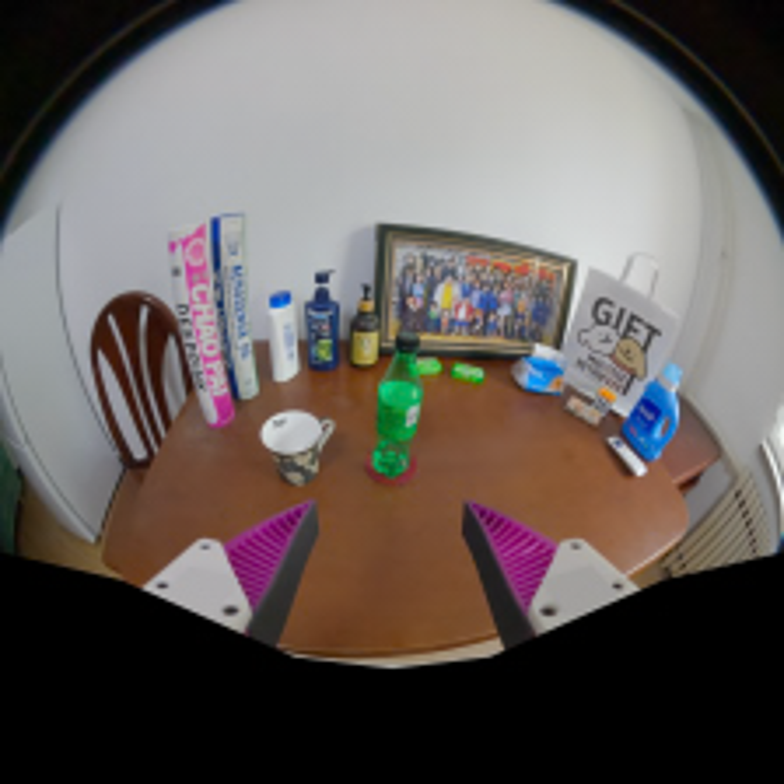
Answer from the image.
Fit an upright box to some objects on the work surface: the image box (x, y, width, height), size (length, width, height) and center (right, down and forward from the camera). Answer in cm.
- patterned white mug: [259, 410, 77, 76], [10.7, 9.5, 9.3], [-15.6, 9.8, 47.1] cm

